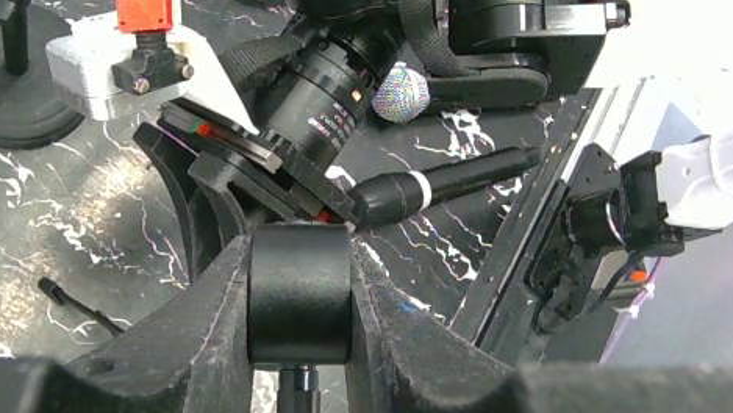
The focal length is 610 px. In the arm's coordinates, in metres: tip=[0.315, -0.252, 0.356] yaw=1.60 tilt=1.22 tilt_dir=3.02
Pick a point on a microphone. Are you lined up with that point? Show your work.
Microphone: pixel (389, 197)
Spot straight below the gripper: (299, 254)
Gap right in the picture: about 0.201 m
Gap up in the picture: about 0.119 m
Picture right, in the arm's axes = (cos(yaw), sin(yaw)) = (cos(1.60), sin(1.60)) = (-0.029, 1.000)
Picture up, in the arm's axes = (-sin(yaw), cos(yaw)) = (-1.000, -0.029)
Move = gap right * picture right + gap up * picture up = 0.201 * (-0.029, 1.000) + 0.119 * (-1.000, -0.029) = (-0.125, 0.198) m
Target = tip + move = (0.315, -0.252) + (-0.125, 0.198) = (0.190, -0.054) m
Length of the move = sqrt((-0.125)^2 + 0.198^2) = 0.234 m
Lined up (within 0.02 m)? 0.234 >= 0.02, so no
